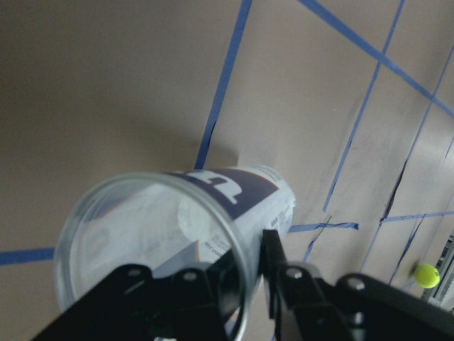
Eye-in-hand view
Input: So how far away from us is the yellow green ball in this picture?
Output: About 92.2 centimetres
